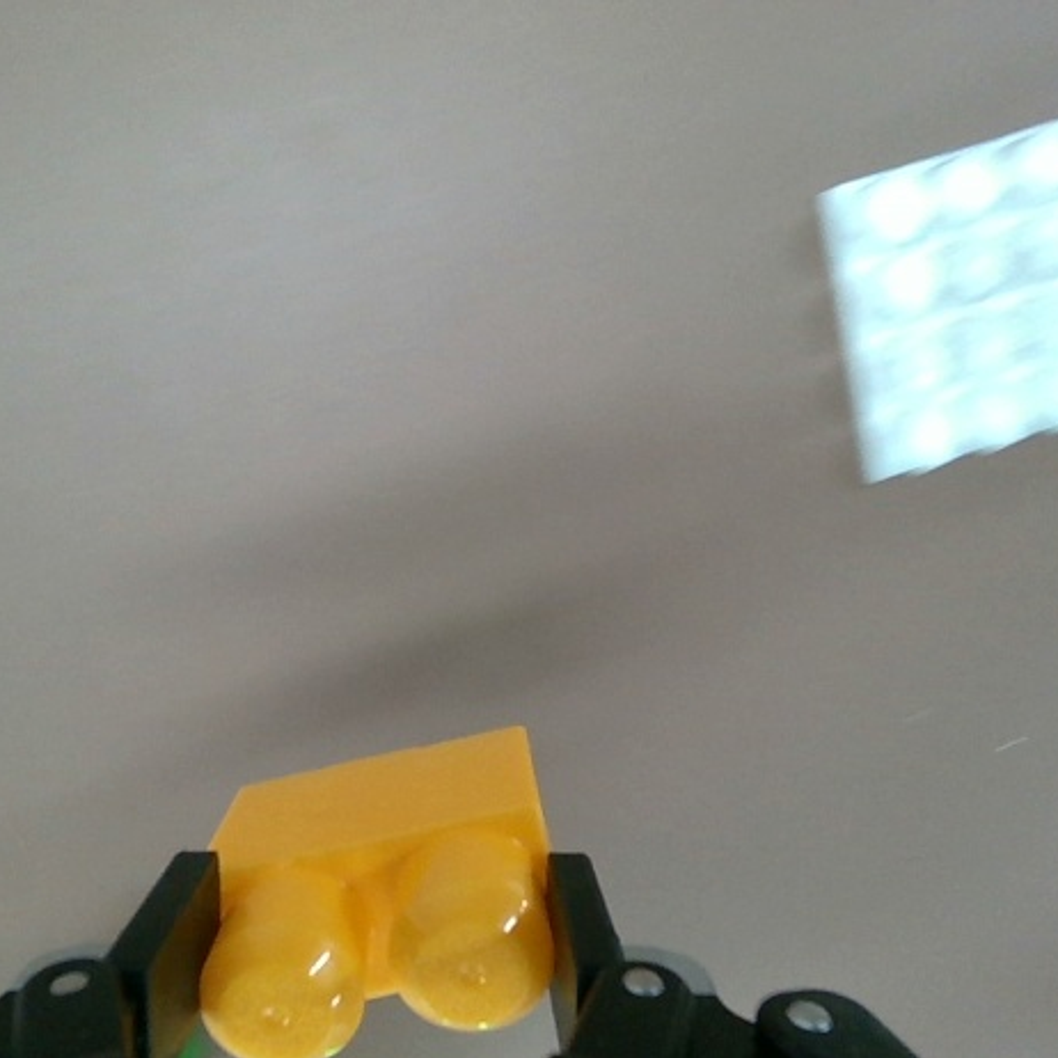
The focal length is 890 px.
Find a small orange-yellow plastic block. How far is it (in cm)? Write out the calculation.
Location: (381, 875)
Endpoints: (219, 936), (544, 869)
Size in pixels = sqrt((544 - 219)^2 + (936 - 869)^2) = 332 px
Real size: about 5.1 cm
Depth = focal length * real size / size in pixels = 890 * 5.1 / 332 = 13.7 cm
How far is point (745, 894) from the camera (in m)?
0.44
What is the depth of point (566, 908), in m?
0.14
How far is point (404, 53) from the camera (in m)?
0.35
